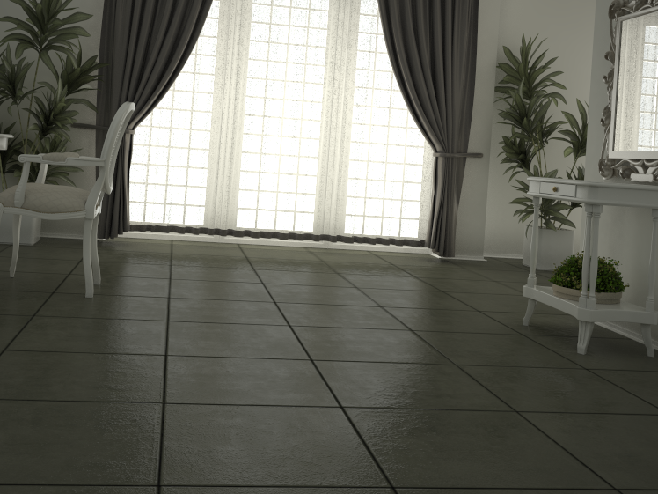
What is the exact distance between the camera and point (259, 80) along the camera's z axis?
6570 millimetres

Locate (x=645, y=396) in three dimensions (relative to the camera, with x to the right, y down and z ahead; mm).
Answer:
(1208, 562, 3133)

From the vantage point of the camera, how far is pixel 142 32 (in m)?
6.15

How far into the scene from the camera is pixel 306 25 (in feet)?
21.8

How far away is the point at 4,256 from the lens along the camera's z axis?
5.25 m

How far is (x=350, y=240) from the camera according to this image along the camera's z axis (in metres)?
6.87

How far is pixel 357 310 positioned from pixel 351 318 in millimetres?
233

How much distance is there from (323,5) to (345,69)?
0.59m

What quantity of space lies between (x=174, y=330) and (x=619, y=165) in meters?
2.59

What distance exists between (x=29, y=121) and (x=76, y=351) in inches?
152

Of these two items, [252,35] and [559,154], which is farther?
[559,154]

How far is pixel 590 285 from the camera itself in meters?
3.74

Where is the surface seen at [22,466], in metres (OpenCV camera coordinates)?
(-0.77, 0.54, 2.00)

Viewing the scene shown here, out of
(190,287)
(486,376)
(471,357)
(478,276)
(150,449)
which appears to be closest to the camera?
(150,449)

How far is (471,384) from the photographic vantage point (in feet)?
10.2

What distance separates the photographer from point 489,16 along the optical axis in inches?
275

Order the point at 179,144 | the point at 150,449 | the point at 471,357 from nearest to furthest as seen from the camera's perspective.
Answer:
the point at 150,449, the point at 471,357, the point at 179,144

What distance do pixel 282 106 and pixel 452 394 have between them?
4188 mm

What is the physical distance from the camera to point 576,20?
24.5 ft

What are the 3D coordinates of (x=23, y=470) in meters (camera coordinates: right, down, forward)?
(-0.76, 0.55, 1.97)

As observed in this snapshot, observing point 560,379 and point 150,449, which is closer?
point 150,449

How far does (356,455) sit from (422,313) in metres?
2.22

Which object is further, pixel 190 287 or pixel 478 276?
pixel 478 276
